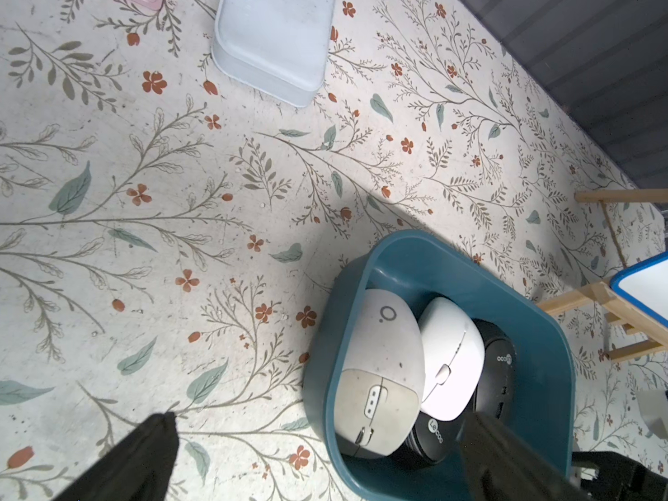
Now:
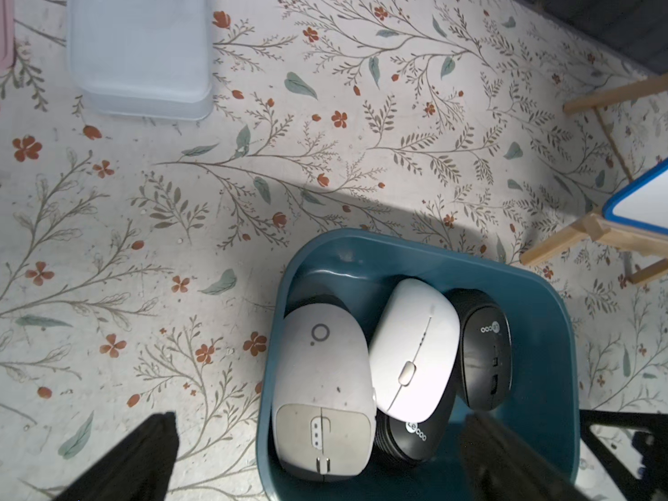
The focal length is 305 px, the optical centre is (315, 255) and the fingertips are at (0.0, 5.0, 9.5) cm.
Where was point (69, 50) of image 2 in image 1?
[219, 13]
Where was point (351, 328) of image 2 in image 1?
[412, 317]
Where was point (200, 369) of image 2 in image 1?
[257, 326]
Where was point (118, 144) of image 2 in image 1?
[229, 105]
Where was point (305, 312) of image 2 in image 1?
[375, 294]
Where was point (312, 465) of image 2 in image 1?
[355, 434]
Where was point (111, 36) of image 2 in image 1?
[255, 14]
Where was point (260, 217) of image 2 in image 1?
[330, 206]
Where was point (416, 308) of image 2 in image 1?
[453, 321]
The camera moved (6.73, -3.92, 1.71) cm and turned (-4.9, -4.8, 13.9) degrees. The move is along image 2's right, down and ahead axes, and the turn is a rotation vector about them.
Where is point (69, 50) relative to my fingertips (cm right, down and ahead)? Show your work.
In image 1: (219, 13)
Lens distortion: small
With the camera's turn undone = (219, 13) rotated by (4.9, 4.8, -13.9) degrees = (180, 6)
Disparity in x = 180 − 69 = 111 px
Pixels from centre = 180 − 315 = -135 px
Depth = (focal length × move right − pixels from centre × move ahead) / disparity = (305 × 6.73 − (-135) × 1.71) / 111 = (2052.65 − (-230.85)) / 111 = 2283.5 / 111 = 20.6 cm
Right of the camera ≈ -16.7 cm
Down from the camera ≈ -13.0 cm
Offset = (right, down, depth) − fingertips = (-16.7, -13.0, 20.6) − (0.0, 5.0, 9.5) = (-16.7, -18.0, 11.1) cm
Is that point where the fingertips would close? no
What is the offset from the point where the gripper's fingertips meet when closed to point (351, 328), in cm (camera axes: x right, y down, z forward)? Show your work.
In image 1: (412, 317)
Lens distortion: small
With the camera's turn undone = (412, 317) rotated by (4.9, 4.8, -13.9) degrees = (449, 263)
Disparity in x = 449 − 351 = 98 px
Pixels from centre = 449 − 315 = 134 px
Depth = (focal length × move right − pixels from centre × move ahead) / disparity = (305 × 6.73 − 134 × 1.71) / 98 = (2052.65 − 229.14) / 98 = 1823.51 / 98 = 18.6 cm
Right of the camera ≈ 2.2 cm
Down from the camera ≈ 4.2 cm
Offset = (right, down, depth) − fingertips = (2.2, 4.2, 18.6) − (0.0, 5.0, 9.5) = (2.2, -0.8, 9.1) cm
Is that point where the fingertips would close? no
